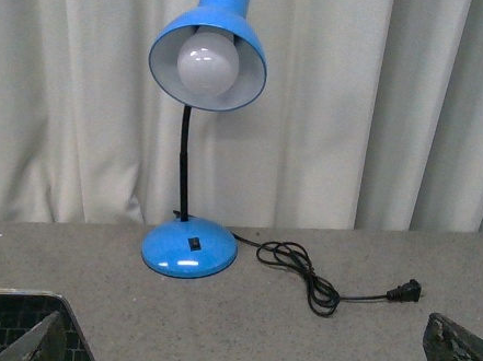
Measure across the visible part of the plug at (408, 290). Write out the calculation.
Actual size ≈ 3.8 cm
Edges: (390, 290), (421, 290)
Apparent size = 421 - 390 = 31 px
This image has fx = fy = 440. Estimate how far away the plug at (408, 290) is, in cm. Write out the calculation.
Distance from the camera = focal length * actual size / apparent size = 440 * 3.8 / 31 = 53.9 cm
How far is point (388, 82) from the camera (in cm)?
61.0
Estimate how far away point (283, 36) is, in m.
0.577
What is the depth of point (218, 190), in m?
0.675
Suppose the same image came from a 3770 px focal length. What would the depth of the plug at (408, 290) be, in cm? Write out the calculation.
Distance from the camera = focal length * actual size / apparent size = 3770 * 3.8 / 31 = 462.1 cm
